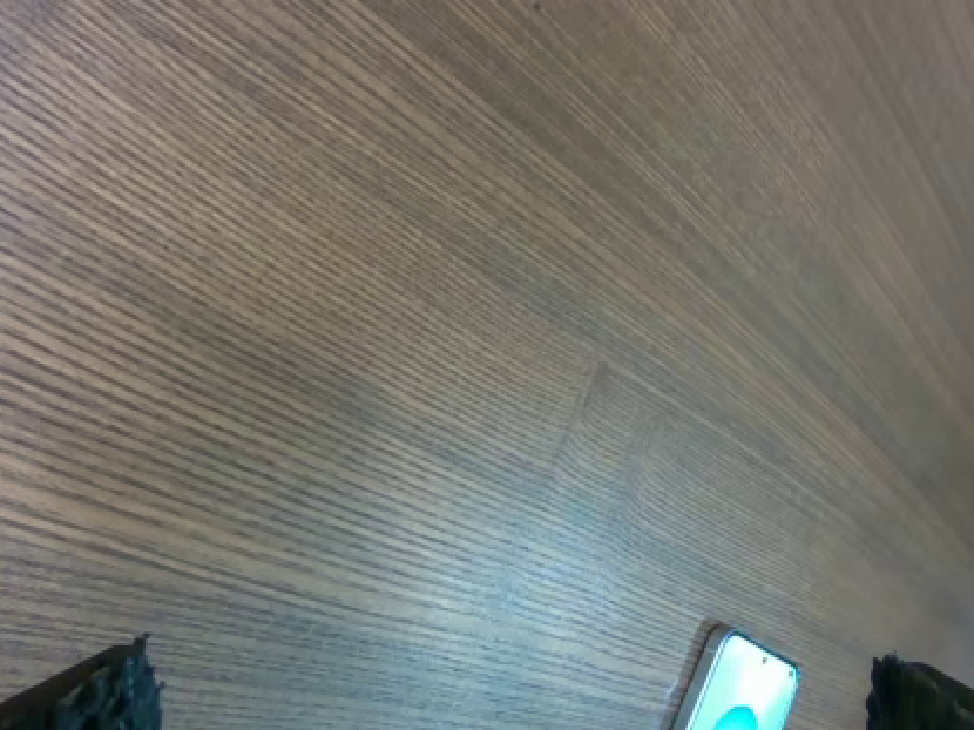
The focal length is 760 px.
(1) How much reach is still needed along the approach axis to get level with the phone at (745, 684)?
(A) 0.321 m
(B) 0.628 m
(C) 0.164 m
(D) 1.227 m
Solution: C
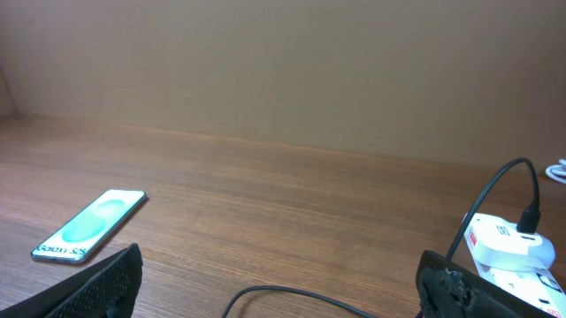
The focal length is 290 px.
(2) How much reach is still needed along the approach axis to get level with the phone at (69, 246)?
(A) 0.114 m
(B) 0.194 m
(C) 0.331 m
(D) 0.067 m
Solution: B
